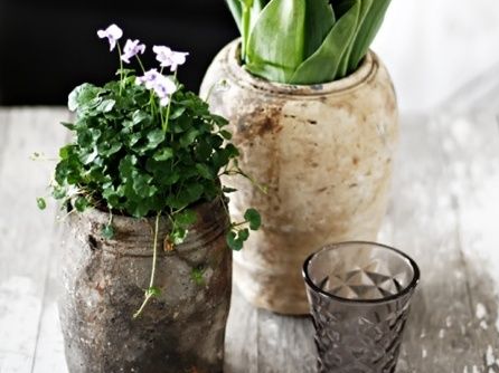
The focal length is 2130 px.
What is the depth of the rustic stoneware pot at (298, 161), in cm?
159.0
